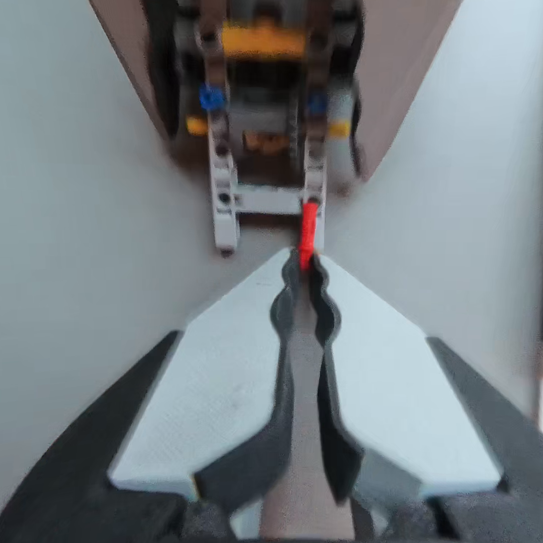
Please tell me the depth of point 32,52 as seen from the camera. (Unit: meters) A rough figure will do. 0.17 m
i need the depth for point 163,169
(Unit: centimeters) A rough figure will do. 16 cm
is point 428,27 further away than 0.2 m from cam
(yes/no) No
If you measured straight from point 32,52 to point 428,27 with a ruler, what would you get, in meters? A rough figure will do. 0.15 m
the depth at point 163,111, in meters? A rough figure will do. 0.13 m
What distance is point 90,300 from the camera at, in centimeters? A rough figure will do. 17 cm
